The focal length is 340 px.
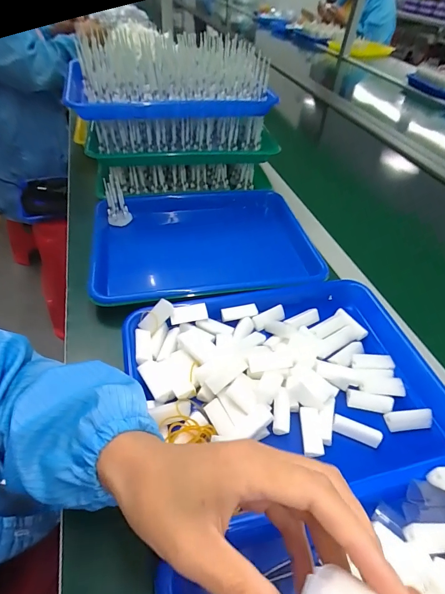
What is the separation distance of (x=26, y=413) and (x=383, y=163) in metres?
2.477

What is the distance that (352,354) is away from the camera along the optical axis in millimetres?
401

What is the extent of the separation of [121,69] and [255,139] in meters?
0.241

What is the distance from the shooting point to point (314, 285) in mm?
467

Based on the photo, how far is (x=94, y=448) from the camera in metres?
0.217

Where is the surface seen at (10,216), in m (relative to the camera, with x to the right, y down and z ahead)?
(-0.826, -0.314, 1.309)

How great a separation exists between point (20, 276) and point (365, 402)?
5.207 feet

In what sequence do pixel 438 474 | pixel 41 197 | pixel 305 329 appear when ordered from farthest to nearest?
1. pixel 41 197
2. pixel 305 329
3. pixel 438 474

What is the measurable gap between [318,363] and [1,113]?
1196 mm

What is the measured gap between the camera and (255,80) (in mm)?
555

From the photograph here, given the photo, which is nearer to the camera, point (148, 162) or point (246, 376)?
point (246, 376)

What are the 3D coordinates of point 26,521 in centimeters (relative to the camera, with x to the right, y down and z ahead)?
(-17.9, 20.6, 30.8)

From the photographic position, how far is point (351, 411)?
0.361m

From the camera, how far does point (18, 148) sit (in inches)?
43.78

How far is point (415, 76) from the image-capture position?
134.5cm

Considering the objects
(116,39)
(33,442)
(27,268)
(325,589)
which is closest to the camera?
(325,589)

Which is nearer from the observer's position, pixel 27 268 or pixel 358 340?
pixel 358 340

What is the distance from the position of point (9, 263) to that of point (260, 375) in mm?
1536

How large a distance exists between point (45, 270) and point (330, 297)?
101.1cm

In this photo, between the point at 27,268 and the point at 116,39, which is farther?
the point at 27,268

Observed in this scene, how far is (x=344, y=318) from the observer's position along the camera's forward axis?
43.7 centimetres

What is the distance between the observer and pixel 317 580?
151mm

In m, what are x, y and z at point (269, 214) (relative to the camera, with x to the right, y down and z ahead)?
(0.090, -0.159, 0.646)
